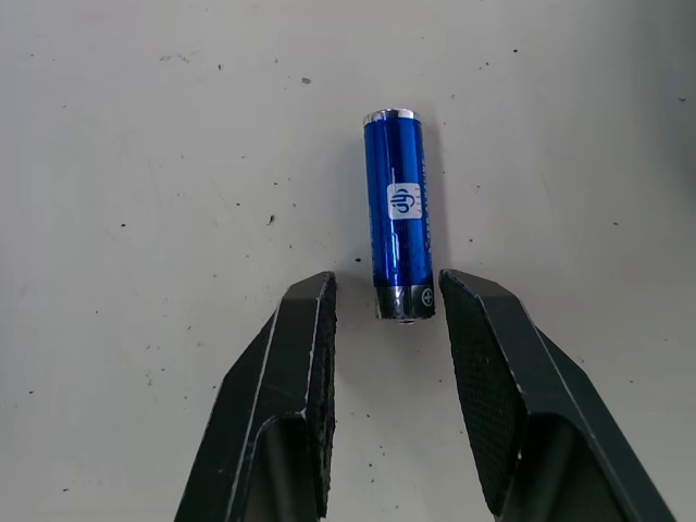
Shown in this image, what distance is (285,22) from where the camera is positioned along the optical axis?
10.3cm

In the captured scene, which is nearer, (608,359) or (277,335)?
(277,335)

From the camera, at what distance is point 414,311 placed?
3.75 inches

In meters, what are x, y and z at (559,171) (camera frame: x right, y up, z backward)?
(0.052, 0.021, -0.103)

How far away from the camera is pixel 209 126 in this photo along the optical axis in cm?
10.1

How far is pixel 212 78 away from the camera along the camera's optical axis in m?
0.101

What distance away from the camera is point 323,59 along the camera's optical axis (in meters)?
0.102

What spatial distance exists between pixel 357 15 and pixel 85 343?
0.103m

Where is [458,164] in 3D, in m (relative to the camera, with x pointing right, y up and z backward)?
(0.027, 0.022, -0.102)

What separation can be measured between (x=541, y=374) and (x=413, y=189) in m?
0.050

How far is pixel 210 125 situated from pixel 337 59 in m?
0.035

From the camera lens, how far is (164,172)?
0.100 meters

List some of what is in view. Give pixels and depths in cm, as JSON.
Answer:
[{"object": "battery", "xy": [399, 212], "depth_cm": 9.6}]

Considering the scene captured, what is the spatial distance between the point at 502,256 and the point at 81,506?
115mm

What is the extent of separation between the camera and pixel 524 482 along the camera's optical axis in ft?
0.202

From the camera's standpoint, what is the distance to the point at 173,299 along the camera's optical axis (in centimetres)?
10.0

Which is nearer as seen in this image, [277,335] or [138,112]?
[277,335]
